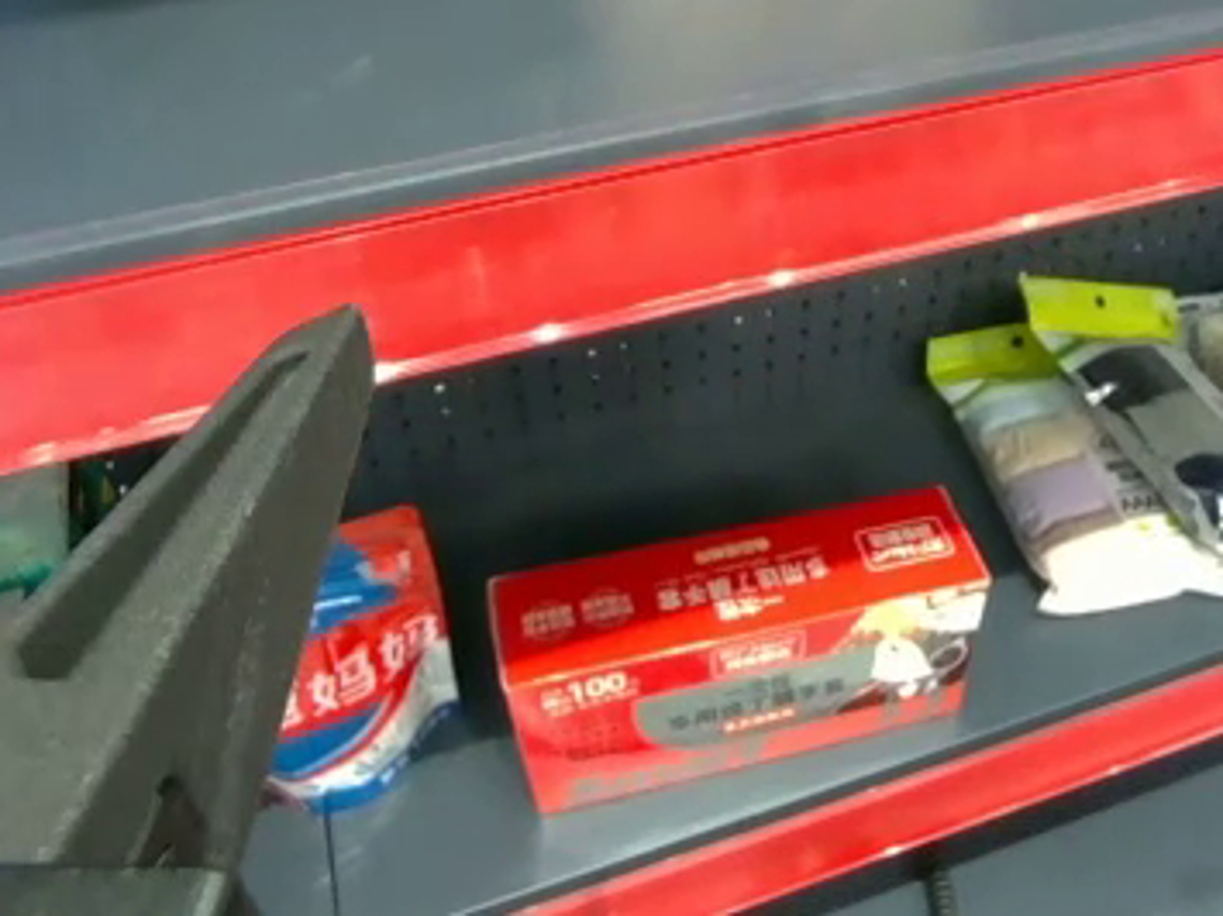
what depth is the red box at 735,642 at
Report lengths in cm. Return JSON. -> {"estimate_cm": 51.9}
